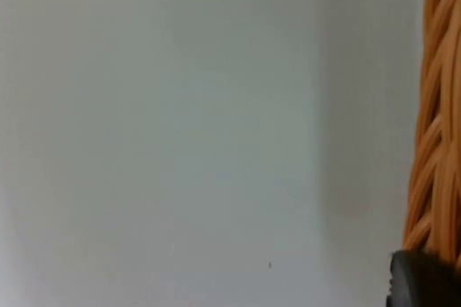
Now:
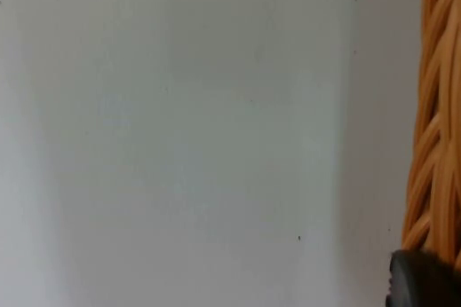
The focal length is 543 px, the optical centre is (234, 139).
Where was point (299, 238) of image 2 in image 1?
[269, 265]
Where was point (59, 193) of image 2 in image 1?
[56, 250]
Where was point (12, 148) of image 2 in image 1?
[14, 217]
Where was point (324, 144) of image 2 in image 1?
[281, 182]
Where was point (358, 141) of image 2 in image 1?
[311, 176]
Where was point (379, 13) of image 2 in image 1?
[315, 68]
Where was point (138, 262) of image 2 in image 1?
[129, 301]
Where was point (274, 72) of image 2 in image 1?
[229, 127]
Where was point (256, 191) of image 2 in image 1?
[226, 229]
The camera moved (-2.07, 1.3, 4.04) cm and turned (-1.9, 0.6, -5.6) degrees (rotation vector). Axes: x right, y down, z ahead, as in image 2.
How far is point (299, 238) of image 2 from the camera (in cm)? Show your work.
Match in image 1: (269, 265)
Lens distortion: small
With the camera's turn undone = (269, 265) rotated by (1.9, -0.6, 5.6) degrees = (252, 249)
Disparity in x = 252 - 299 = -47 px
Pixels from centre = 252 - 234 = 18 px
Depth = (focal length × move right - pixels from centre × move ahead) / disparity = (543 × (-2.07) - 18 × 4.04) / (-47) = (-1124.01 - 72.72) / (-47) = -1196.73 / (-47) = 25.5 cm
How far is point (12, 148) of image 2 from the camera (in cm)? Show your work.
Match in image 1: (14, 217)
Lens distortion: small
With the camera's turn undone = (14, 217) rotated by (1.9, -0.6, 5.6) degrees = (2, 177)
Disparity in y = 177 - 148 = 29 px
Pixels from centre = 177 - 139 = 38 px
Depth = (focal length × move down - pixels from centre × move ahead) / disparity = (543 × 1.3 - 38 × 4.04) / 29 = (705.9 - 153.52) / 29 = 552.38 / 29 = 19.0 cm
